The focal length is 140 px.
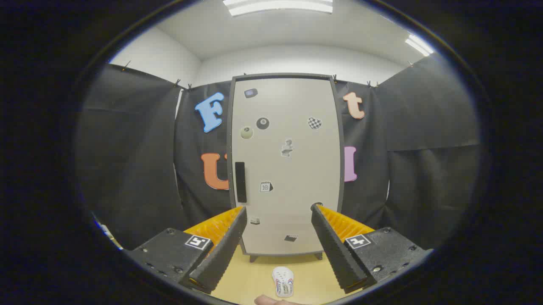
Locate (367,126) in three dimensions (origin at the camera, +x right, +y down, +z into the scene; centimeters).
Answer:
(76.2, -26.0, 92.1)

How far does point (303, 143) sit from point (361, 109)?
0.897 m

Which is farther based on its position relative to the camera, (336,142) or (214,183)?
(214,183)

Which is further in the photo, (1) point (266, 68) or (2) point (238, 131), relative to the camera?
(1) point (266, 68)

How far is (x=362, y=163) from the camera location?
3.076ft

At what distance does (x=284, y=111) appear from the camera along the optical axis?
444mm

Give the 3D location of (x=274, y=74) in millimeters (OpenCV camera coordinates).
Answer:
(-3, -348, 434)

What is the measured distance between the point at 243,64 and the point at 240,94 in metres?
1.425

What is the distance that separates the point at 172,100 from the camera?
2.695ft

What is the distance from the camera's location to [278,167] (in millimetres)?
450

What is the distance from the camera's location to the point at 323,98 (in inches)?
16.86

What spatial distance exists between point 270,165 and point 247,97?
29.4 cm

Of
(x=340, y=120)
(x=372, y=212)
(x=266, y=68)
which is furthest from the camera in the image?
(x=266, y=68)

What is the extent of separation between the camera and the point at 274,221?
460mm

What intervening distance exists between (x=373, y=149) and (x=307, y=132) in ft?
2.774

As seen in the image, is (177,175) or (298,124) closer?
(298,124)

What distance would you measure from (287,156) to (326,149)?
133 millimetres

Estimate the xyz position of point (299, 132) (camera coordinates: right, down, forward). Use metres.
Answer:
(0.078, -0.083, 0.441)

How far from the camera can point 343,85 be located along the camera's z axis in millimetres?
957

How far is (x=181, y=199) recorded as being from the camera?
35.49 inches

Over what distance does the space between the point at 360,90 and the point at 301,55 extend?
37.33 inches

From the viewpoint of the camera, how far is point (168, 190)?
0.783m

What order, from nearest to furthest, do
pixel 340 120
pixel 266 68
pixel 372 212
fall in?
pixel 340 120 < pixel 372 212 < pixel 266 68
